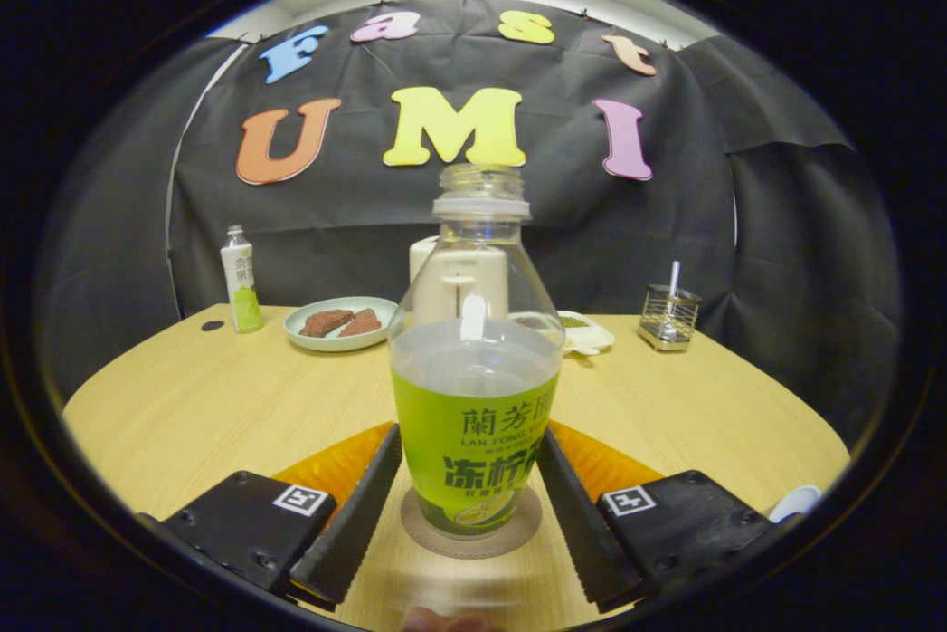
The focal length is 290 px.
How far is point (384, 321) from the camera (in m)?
0.48
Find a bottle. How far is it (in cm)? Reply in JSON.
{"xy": [475, 325], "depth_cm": 9.1}
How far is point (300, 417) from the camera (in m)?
0.22
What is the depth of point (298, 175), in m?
0.53
